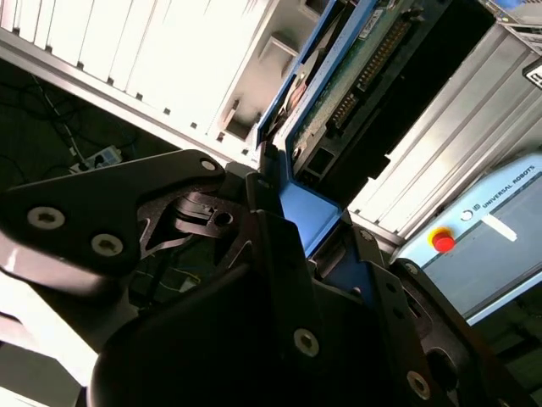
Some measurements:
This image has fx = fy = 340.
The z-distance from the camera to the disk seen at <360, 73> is 0.118 metres.
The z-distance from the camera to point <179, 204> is 0.104 metres.
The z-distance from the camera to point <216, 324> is 0.068 metres.
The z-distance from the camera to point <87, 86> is 0.442 metres.
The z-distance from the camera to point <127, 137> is 1.346 metres.
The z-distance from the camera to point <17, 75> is 1.232 metres.
